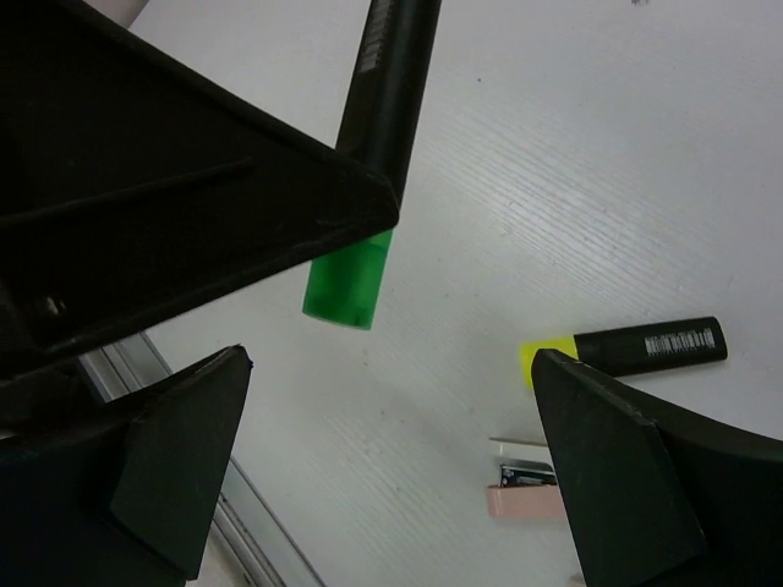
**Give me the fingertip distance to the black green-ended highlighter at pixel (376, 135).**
about 67 millimetres

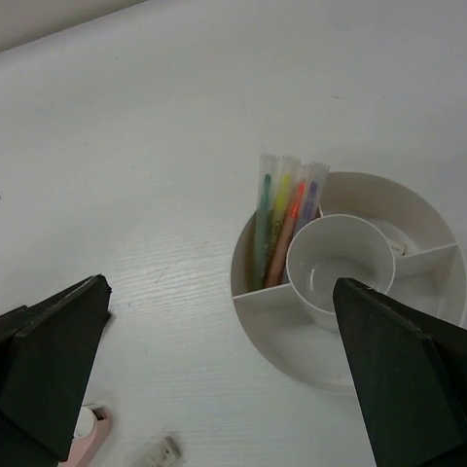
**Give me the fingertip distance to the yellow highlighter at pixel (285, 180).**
about 131 millimetres

